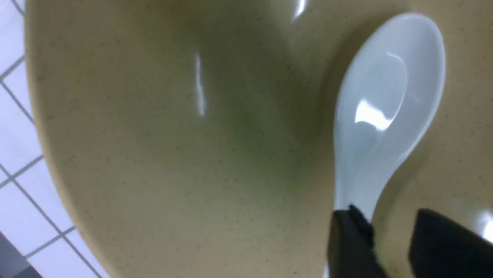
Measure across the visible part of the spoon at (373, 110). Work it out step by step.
Physical span ≈ 4.3 cm
Opposite edges: (338, 98), (427, 128)
Span in pixels = √((427 − 338)² + (128 − 98)²) = 94 px
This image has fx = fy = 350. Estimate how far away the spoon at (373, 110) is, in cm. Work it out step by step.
Distance from the camera = focal length × physical span ÷ span in pixels = 350 × 4.3 ÷ 94 = 16.0 cm
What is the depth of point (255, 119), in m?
0.167
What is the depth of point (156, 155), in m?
0.143
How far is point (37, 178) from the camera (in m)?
0.215
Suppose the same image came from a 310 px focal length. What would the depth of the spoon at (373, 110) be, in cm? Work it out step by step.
Distance from the camera = focal length × physical span ÷ span in pixels = 310 × 4.3 ÷ 94 = 14.2 cm
